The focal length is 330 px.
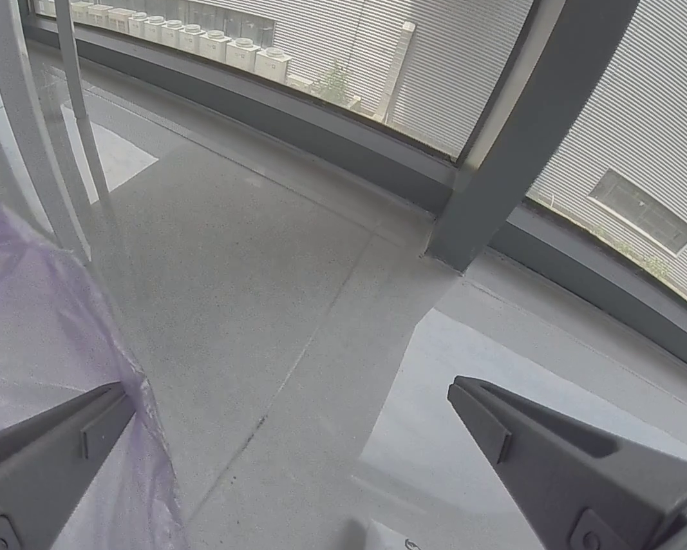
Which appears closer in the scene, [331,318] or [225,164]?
[331,318]

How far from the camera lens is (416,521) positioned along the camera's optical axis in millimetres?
271

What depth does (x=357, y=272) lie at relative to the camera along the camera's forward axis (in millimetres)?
415

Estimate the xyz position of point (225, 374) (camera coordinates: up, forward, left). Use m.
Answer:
(-0.097, 0.302, 0.109)

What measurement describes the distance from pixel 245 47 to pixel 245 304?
1.569ft

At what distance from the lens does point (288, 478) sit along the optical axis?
0.268 metres

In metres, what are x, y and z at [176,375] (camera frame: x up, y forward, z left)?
(-0.099, 0.286, 0.152)

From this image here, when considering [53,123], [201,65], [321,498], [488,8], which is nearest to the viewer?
[321,498]

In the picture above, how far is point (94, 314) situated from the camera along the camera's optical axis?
289 millimetres

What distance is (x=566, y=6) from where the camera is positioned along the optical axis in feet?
0.688

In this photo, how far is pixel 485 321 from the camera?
419 millimetres

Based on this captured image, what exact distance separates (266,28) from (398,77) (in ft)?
0.811

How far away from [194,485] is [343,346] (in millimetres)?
192

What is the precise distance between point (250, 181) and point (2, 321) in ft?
1.195

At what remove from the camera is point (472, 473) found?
308 millimetres

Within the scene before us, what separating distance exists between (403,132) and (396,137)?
0.014 meters

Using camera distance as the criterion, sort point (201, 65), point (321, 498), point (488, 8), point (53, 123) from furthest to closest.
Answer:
1. point (201, 65)
2. point (53, 123)
3. point (488, 8)
4. point (321, 498)

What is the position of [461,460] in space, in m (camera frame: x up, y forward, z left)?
(-0.184, 0.313, -0.119)

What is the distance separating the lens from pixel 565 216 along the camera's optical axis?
493 millimetres

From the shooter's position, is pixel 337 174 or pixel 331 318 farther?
pixel 337 174

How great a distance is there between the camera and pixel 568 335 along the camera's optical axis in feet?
1.443

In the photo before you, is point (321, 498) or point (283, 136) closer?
point (321, 498)

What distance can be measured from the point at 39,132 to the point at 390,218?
43.7 cm
